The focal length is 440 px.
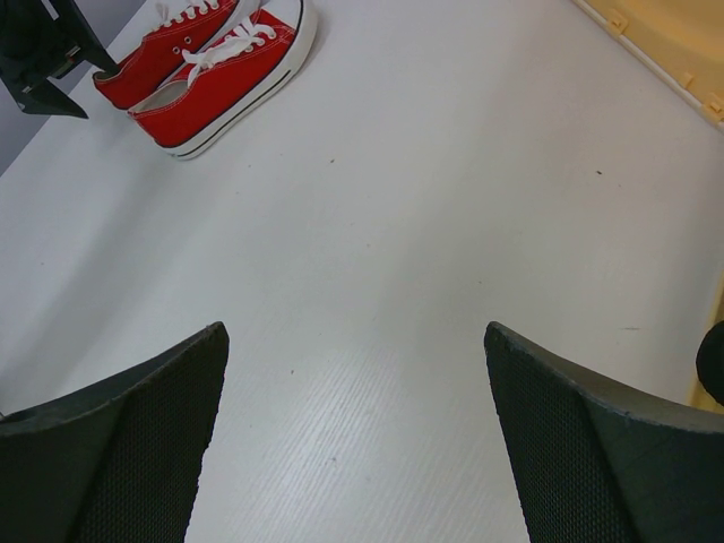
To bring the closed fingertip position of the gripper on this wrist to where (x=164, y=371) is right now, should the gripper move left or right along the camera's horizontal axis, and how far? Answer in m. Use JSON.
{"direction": "left", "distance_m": 0.043}

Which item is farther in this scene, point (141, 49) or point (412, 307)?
point (141, 49)

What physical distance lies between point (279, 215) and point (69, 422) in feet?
1.311

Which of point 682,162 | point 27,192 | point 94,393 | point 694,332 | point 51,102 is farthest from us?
point 27,192

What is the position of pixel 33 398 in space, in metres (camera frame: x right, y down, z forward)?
(-0.345, 0.134, 0.462)

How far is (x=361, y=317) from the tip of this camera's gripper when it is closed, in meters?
0.250

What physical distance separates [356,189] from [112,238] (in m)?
0.297

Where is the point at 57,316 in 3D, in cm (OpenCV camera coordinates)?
(-34.2, 4.9, 49.3)

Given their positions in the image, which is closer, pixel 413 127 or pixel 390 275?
pixel 390 275

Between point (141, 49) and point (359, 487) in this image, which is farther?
point (141, 49)

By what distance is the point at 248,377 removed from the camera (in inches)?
15.99

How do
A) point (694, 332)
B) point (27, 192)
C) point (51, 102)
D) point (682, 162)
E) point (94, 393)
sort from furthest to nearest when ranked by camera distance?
1. point (27, 192)
2. point (51, 102)
3. point (682, 162)
4. point (694, 332)
5. point (94, 393)

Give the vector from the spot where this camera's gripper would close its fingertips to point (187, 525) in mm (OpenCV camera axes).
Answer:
(-43, 45, -35)

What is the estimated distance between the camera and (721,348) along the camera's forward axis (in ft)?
0.952

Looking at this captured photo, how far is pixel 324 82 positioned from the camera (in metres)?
0.512

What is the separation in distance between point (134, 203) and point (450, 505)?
0.467 meters

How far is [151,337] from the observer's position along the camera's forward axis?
0.450 meters

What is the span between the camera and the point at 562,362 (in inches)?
4.22

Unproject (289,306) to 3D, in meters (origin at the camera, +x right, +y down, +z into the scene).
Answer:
(-0.067, 0.032, 0.421)

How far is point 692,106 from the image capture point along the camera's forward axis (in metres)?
0.385

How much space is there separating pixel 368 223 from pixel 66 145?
1.503 ft

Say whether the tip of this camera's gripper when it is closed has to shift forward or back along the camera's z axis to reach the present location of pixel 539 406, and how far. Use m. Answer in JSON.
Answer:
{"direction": "back", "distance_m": 0.045}

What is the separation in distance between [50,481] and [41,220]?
2.023ft

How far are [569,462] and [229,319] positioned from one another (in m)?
0.384

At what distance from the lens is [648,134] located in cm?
38.9

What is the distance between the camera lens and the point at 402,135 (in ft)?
1.498

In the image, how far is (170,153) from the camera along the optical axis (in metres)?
0.512
